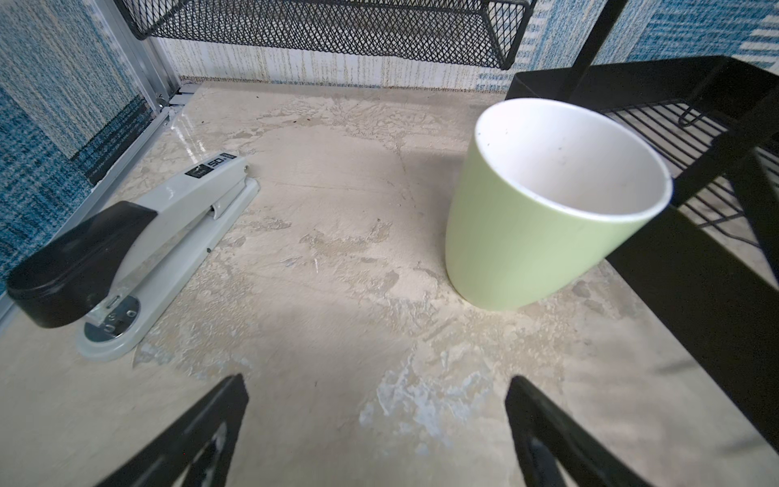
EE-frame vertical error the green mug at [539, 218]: Up by 4 centimetres.
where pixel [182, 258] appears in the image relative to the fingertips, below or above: Above.
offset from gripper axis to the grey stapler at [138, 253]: Left by 14 centimetres, then up by 1 centimetre.
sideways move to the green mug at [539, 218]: Right by 7 centimetres.
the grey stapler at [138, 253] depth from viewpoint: 16 centimetres.
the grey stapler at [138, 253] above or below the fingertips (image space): Above.
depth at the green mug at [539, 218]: 11 centimetres.
